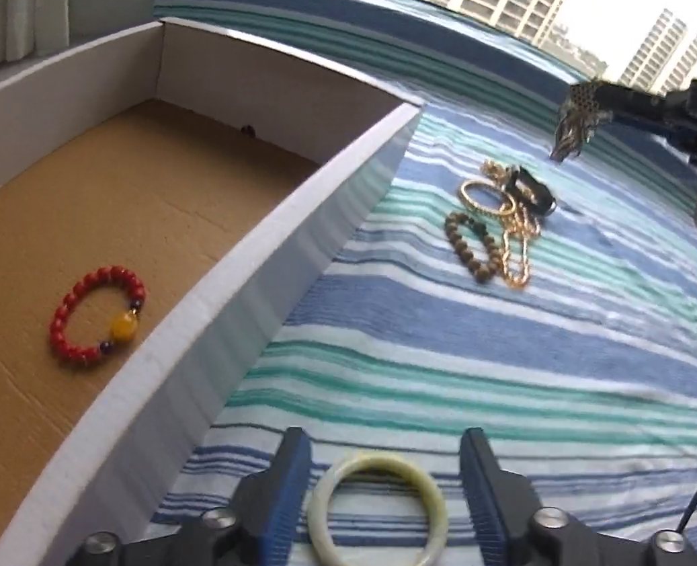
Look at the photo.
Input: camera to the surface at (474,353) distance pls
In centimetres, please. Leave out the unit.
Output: 29.5
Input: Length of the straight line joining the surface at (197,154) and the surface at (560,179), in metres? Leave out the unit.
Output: 0.518
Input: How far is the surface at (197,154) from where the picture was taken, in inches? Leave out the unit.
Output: 14.3
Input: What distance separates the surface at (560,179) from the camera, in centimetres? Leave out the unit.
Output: 57.7
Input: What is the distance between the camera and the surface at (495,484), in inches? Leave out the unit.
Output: 3.2
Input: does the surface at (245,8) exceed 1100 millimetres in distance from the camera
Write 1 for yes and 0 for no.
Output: 0
